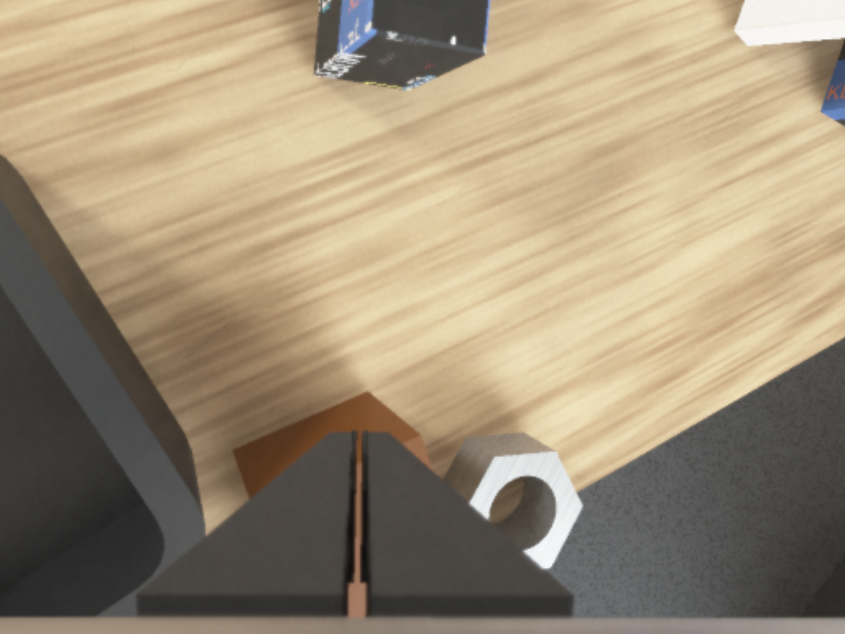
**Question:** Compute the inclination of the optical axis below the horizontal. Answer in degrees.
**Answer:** 66

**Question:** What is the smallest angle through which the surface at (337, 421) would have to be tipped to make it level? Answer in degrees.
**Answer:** 90

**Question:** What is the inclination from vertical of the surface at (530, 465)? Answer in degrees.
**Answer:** 90

